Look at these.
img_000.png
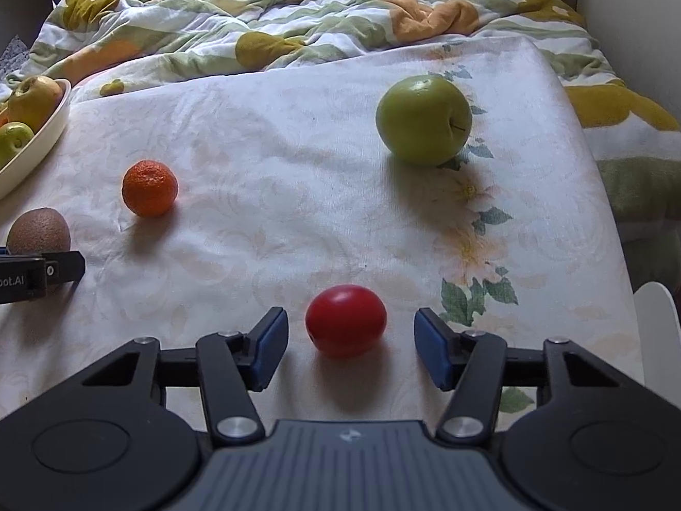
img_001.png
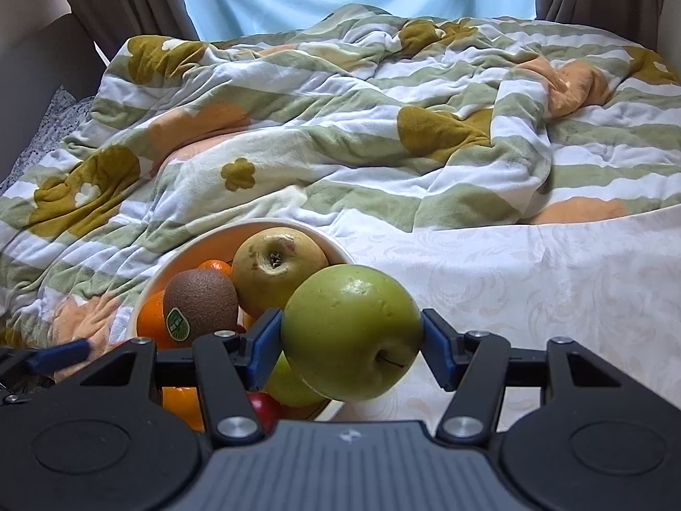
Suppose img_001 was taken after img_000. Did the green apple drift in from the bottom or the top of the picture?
the top
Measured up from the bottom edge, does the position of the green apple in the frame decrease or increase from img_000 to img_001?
decrease
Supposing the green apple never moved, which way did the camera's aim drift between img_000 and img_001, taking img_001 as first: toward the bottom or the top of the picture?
the bottom
